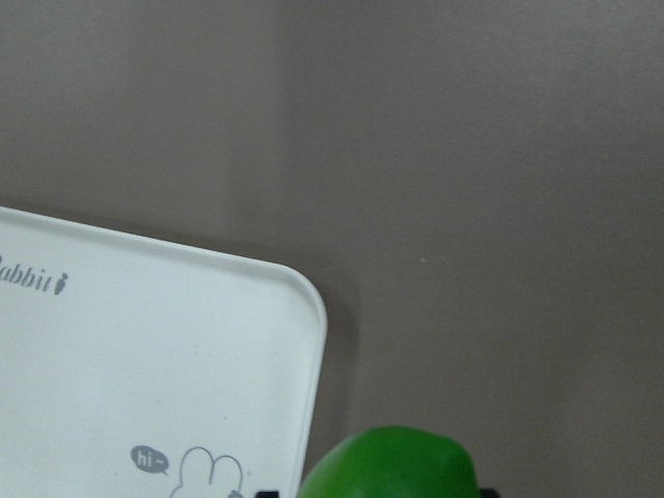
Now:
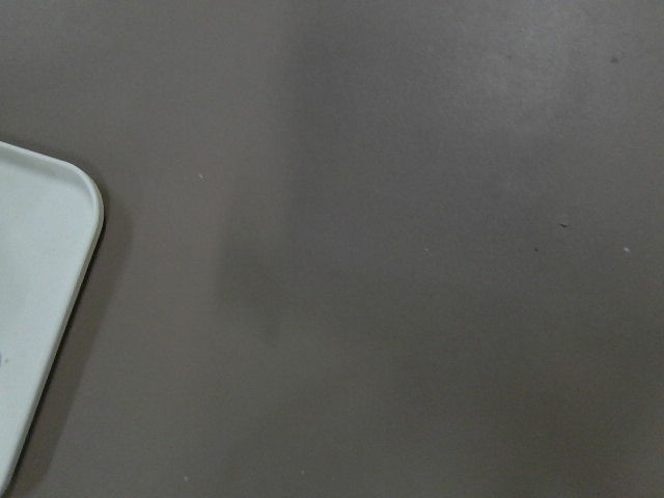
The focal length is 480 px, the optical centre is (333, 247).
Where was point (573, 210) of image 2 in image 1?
out of view
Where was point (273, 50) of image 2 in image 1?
[547, 109]
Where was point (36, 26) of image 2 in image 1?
[255, 106]
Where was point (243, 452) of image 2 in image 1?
out of view
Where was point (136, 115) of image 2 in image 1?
[386, 197]
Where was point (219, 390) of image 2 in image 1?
out of view
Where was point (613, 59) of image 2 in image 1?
out of view
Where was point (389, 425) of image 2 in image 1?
out of view
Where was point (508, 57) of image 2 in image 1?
out of view
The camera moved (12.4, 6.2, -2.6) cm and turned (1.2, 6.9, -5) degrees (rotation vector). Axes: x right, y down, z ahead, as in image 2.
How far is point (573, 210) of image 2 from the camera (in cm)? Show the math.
Same point in image 1: out of view, so can't triangulate
Depth by eye: about 25.4 cm
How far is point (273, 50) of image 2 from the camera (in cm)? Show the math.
Same point in image 1: (547, 109)
Lens distortion: small
With the camera's turn undone = (547, 109) rotated by (-1.2, -6.9, 5) degrees = (490, 142)
Disparity in x = 490 - 273 = 217 px
Pixels from centre = 490 - 333 = 157 px
Depth = (focal length * move right - pixels from centre * move ahead) / disparity = (480 * 12.4 - 157 * (-2.6)) / 217 = (5952 - (-408.2)) / 217 = 6360.2 / 217 = 29.3 cm
